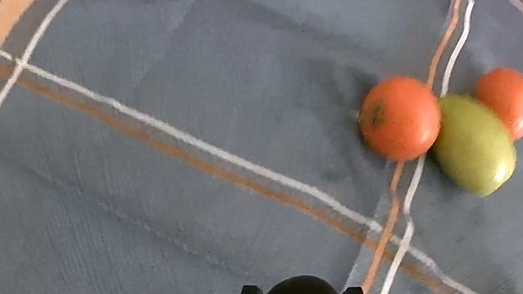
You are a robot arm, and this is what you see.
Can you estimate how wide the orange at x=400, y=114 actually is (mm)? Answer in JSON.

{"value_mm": 36}

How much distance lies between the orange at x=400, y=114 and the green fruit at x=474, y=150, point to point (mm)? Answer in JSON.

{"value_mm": 40}

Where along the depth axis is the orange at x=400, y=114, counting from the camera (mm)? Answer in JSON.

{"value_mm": 147}

